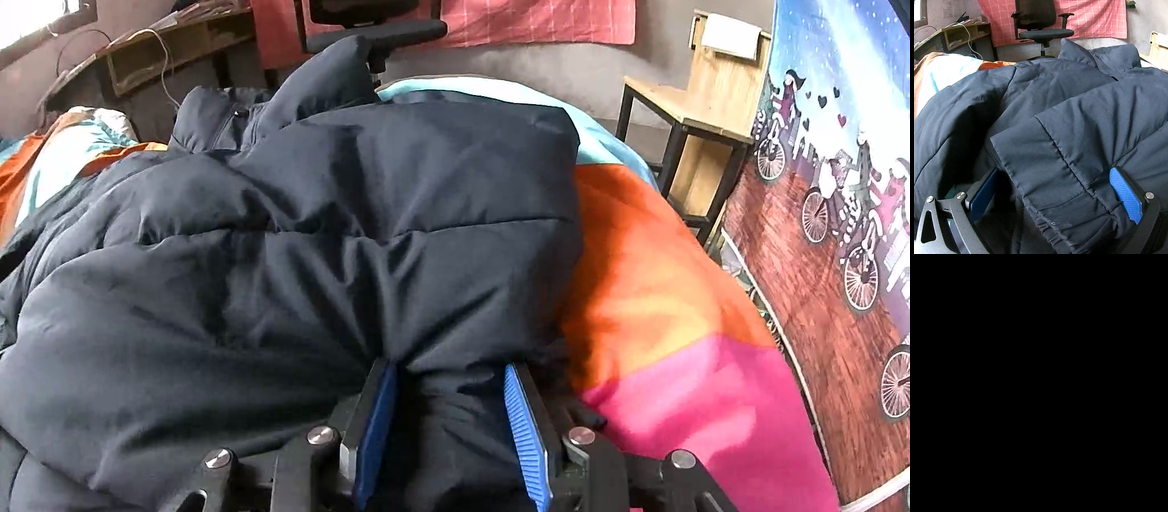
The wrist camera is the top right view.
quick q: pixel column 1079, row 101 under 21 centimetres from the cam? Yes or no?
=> Yes
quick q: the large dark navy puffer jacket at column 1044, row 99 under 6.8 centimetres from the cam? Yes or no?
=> No
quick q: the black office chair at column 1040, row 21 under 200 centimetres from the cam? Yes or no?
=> Yes
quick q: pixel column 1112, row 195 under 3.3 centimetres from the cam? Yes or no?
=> No
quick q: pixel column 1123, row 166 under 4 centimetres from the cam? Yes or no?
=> No
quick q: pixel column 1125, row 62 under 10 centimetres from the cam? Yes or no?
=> No
